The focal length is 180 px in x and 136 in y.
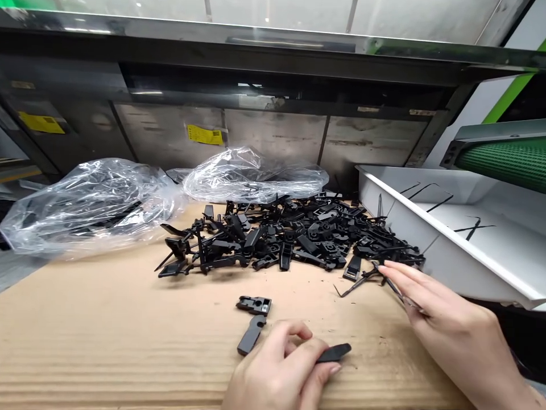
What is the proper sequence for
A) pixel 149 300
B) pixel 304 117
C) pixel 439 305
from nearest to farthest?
pixel 439 305, pixel 149 300, pixel 304 117

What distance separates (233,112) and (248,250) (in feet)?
1.50

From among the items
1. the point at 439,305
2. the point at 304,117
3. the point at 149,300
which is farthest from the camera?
the point at 304,117

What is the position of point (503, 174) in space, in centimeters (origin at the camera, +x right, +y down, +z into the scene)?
(44.5, -7.8, 31.7)

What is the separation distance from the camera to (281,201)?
400 mm

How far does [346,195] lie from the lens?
63.0 cm

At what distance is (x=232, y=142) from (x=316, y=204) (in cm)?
33.7

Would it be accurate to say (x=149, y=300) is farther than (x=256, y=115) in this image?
No

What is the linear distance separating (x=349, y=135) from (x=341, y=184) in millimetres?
229

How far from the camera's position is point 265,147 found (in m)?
0.51

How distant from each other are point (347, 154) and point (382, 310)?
22.96 inches

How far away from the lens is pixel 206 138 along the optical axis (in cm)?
48.1

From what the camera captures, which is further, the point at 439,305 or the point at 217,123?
the point at 217,123

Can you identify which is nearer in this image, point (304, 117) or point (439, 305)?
point (439, 305)

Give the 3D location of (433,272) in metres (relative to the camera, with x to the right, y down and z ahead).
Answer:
(0.228, 0.126, 0.241)

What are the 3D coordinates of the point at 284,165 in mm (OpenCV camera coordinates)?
(34, -144, 500)

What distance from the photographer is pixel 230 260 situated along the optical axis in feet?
0.79

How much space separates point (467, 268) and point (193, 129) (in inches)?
24.08

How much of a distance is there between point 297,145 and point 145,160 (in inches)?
18.06

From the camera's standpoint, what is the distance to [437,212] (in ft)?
1.66

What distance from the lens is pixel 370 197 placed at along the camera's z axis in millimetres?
436

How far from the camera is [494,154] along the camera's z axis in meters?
0.32

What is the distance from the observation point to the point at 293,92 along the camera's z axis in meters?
0.73
